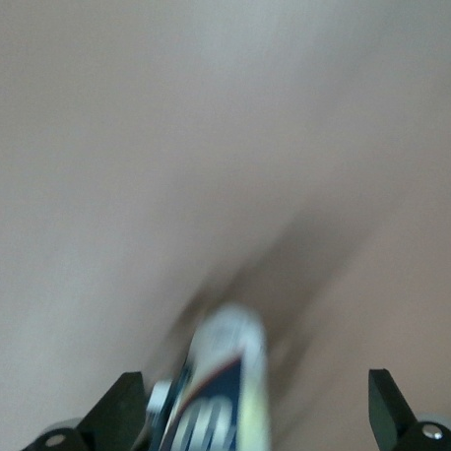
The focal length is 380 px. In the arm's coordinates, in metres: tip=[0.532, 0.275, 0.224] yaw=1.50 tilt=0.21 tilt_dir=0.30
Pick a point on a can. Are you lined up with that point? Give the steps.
Can: at (216, 404)
Where the gripper would land: (250, 228)
Error right in the picture ≈ -0.031 m
Error up in the picture ≈ -0.101 m
Picture right, in the arm's axes = (cos(yaw), sin(yaw)) = (cos(1.50), sin(1.50)) = (0.071, 0.997)
Picture up, in the arm's axes = (-sin(yaw), cos(yaw)) = (-0.997, 0.071)
Move = error right × picture right + error up × picture up = -0.031 × (0.071, 0.997) + (-0.101) × (-0.997, 0.071) = (0.098, -0.038) m
Goal = tip + move = (0.532, 0.275) + (0.098, -0.038) = (0.630, 0.237) m
Length of the move = √(0.098² + (-0.038)²) = 0.105 m
Lined up (within 0.02 m)? 0.105 ≥ 0.02, so no
